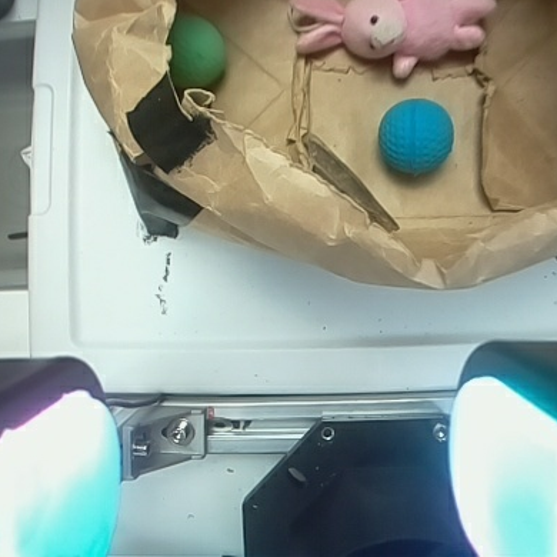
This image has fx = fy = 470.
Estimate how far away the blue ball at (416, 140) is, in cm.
24.4
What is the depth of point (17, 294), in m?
0.30
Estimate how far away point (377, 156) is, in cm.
27.1
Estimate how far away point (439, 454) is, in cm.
23.7
